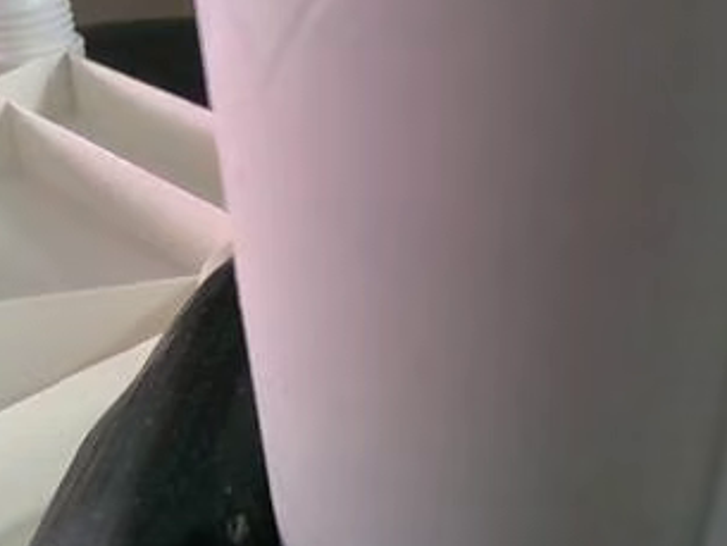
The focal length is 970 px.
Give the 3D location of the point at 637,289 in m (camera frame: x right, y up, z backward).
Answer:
(0.016, -0.001, -0.054)

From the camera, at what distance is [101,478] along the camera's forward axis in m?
0.065

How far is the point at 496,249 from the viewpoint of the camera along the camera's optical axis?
0.181ft

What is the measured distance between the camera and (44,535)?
6.5cm

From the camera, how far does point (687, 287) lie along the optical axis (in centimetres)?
5.3

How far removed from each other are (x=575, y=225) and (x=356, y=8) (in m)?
0.017

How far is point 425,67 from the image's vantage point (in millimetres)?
52

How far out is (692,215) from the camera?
51 mm

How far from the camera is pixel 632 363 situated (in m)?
0.056

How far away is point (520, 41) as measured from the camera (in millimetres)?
49

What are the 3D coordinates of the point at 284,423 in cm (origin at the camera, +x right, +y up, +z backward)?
(-0.5, -0.9, -6.1)

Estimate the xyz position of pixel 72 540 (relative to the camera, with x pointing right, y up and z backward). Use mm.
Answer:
(-17, -16, -62)

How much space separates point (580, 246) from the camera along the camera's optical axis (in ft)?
0.176
